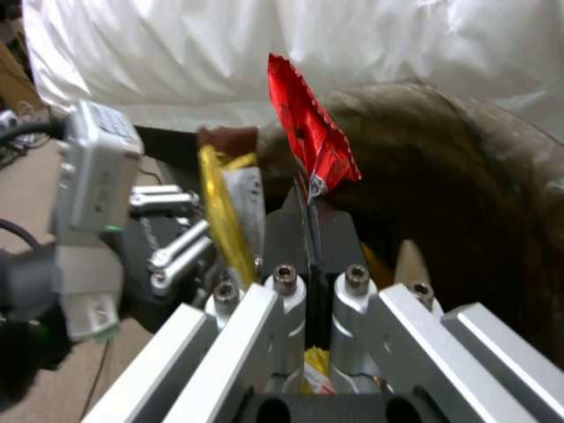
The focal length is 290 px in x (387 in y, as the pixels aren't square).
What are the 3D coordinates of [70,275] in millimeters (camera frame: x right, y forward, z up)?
(-116, 156, -27)

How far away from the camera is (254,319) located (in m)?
0.074

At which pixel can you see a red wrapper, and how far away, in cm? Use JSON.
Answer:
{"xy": [308, 138], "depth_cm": 12.9}

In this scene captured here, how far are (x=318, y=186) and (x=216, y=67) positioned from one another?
0.291 metres

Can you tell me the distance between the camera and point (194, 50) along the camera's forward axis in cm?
37.3

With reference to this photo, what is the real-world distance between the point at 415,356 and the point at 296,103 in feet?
0.302

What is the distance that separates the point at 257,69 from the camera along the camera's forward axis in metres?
0.341

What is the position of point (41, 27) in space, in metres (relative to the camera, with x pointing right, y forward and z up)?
(-0.452, 0.535, 0.254)

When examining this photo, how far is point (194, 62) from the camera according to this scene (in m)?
0.384

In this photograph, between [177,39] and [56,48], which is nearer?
[177,39]

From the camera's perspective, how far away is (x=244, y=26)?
1.027 ft

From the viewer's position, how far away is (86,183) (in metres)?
0.142

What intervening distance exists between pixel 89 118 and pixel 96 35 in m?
0.421

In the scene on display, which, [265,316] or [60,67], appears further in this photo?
[60,67]

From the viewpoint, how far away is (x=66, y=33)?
502 millimetres

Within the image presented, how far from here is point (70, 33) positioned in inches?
19.53

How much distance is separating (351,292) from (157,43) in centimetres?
41.9

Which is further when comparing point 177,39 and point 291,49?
point 177,39
